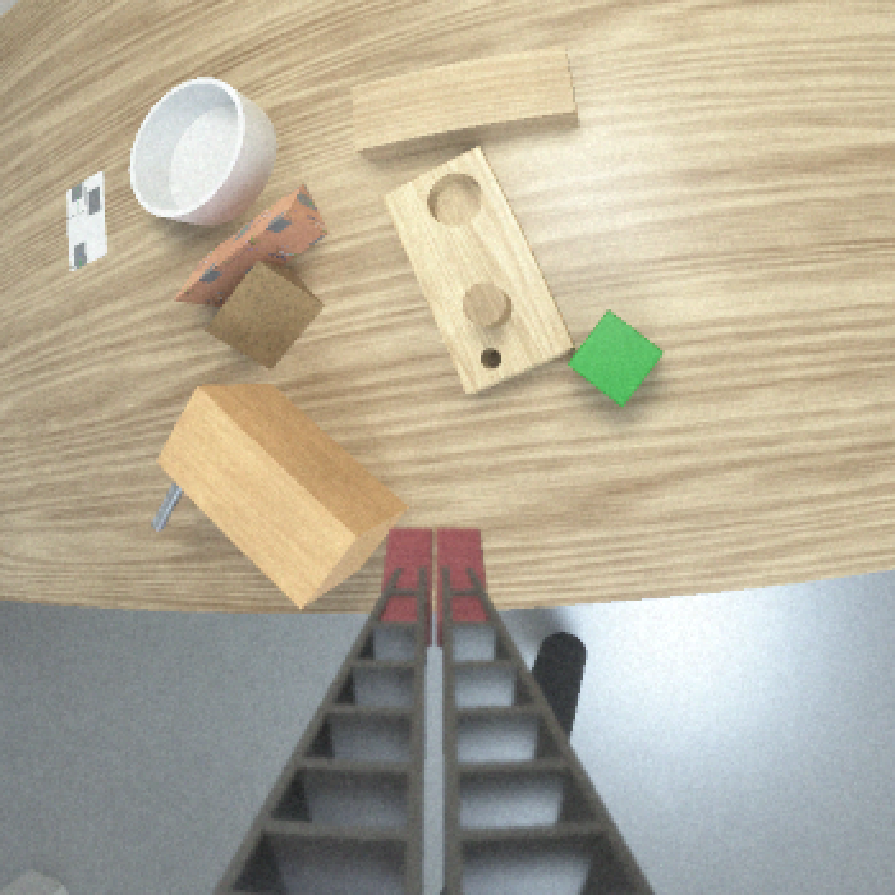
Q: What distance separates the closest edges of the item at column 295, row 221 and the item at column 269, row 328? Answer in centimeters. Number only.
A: 0.7
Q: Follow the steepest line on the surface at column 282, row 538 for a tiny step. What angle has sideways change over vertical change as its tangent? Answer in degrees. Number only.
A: 90
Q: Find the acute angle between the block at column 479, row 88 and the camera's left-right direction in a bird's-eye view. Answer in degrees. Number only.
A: 5
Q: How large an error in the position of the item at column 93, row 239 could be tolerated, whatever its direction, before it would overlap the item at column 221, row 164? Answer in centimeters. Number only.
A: 8.2
